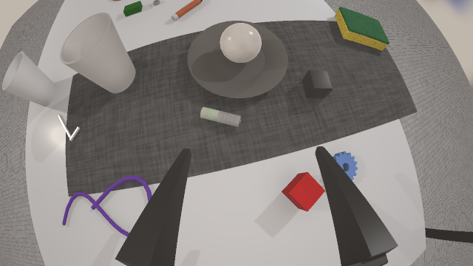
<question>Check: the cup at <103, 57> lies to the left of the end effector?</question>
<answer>Yes.</answer>
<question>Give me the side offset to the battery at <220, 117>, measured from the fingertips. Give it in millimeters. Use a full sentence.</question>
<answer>Lining my fingers up with the battery at <220, 117> takes a sideways move of 34 millimeters to the left.</answer>
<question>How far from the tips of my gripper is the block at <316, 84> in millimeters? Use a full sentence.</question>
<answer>The distance separating the block at <316, 84> from the fingertips is 148 millimeters.</answer>
